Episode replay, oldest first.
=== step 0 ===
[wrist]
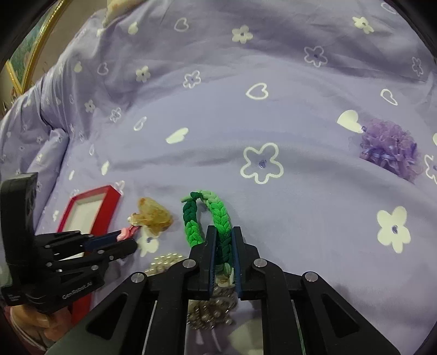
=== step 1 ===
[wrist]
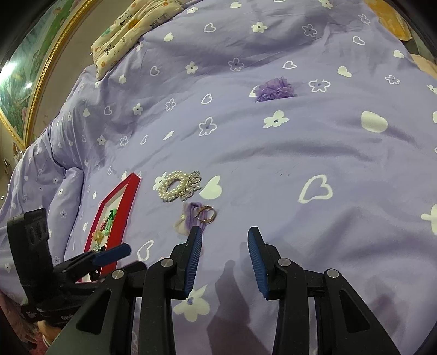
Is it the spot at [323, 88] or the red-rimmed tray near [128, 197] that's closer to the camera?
The spot at [323, 88]
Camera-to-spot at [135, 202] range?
34.6 centimeters
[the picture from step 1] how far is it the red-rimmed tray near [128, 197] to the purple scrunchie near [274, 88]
38.4 centimeters
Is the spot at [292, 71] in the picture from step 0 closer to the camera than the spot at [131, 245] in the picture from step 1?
Yes
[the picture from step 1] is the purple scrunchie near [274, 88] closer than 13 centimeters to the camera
No
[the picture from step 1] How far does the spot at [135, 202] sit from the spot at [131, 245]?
11.9 centimeters
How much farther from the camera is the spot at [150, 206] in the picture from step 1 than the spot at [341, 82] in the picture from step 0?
11.8 centimeters
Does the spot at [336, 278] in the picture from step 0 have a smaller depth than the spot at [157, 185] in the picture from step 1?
Yes
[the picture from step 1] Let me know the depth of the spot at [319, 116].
18.9 centimeters
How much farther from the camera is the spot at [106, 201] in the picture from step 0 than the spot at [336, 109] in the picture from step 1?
3.8 centimeters
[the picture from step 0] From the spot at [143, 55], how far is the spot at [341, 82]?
42.9 centimeters
